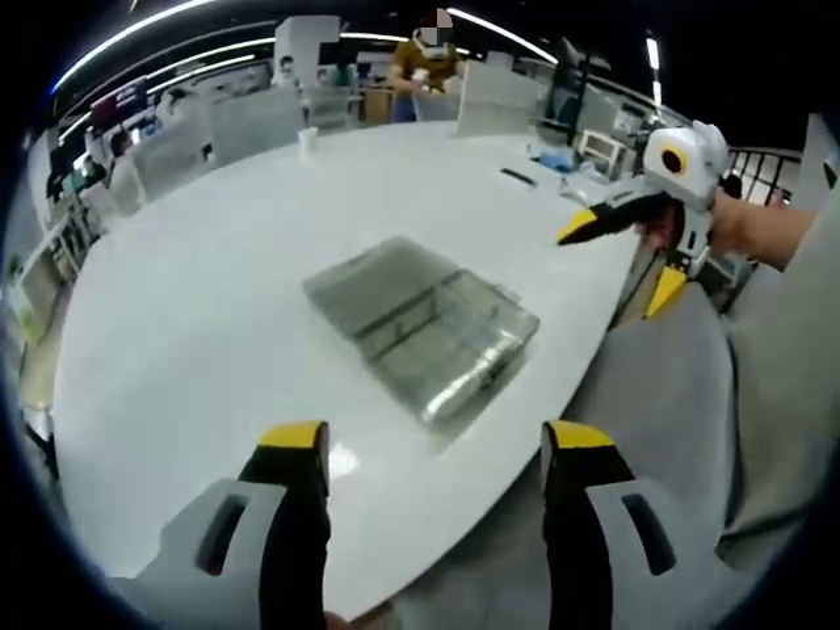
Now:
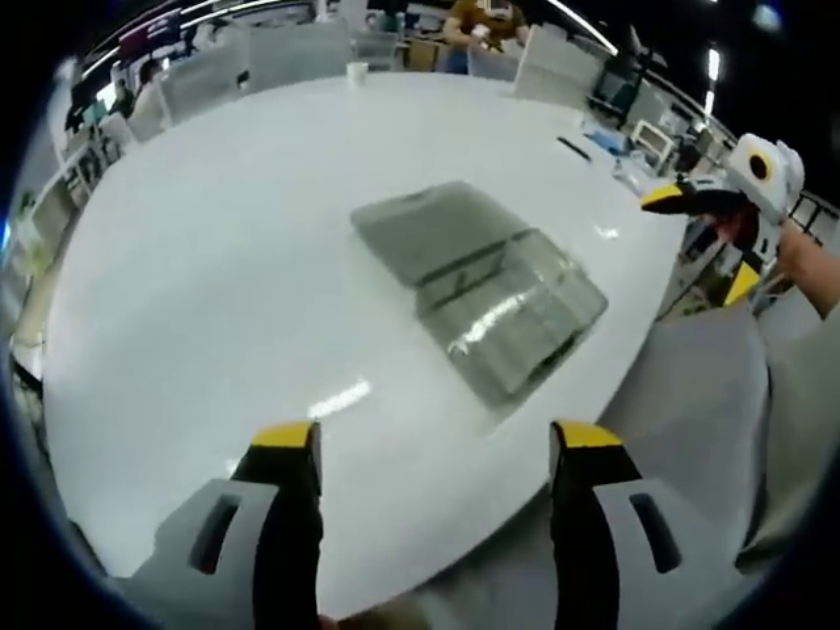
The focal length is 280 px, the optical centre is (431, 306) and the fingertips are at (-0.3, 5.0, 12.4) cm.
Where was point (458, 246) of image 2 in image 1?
[395, 297]
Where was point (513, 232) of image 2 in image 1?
[442, 277]
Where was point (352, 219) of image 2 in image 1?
[304, 288]
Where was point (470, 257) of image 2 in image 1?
[403, 306]
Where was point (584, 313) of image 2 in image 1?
[517, 337]
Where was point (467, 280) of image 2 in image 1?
[405, 327]
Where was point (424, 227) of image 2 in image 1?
[366, 286]
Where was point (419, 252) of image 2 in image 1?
[360, 309]
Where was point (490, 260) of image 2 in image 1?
[424, 306]
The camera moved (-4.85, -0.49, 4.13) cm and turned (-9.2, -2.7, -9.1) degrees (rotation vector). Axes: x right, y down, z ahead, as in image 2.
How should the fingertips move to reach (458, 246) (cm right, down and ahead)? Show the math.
In image 1: (395, 297)
Lens distortion: small
Corrected for the turn = (395, 297) rotated by (9.2, 2.7, 9.1) degrees = (413, 247)
Disparity in x = 413 - 458 = -45 px
Pixels from centre = 413 - 431 = -18 px
Depth = (focal length * move right - pixels from centre * move ahead) / disparity = (280 * (-4.85) - (-18) * 4.13) / (-45) = (-1358 - (-74.34)) / (-45) = -1283.66 / (-45) = 28.5 cm
Right of the camera: about 2.8 cm
Down from the camera: about -6.4 cm
Offset = (right, down, depth) - fingertips = (2.8, -6.4, 28.5) - (-0.3, 5.0, 12.4) = (3.1, -11.4, 16.1) cm
Between the fingers? no
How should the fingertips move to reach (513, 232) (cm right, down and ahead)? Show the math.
In image 1: (442, 277)
Lens distortion: too large to triangulate
Estimated depth: about 30.4 cm
Right of the camera: about 9.5 cm
Down from the camera: about -8.5 cm
Offset = (right, down, depth) - fingertips = (9.5, -8.5, 30.4) - (-0.3, 5.0, 12.4) = (9.8, -13.5, 18.0) cm
Between the fingers? no
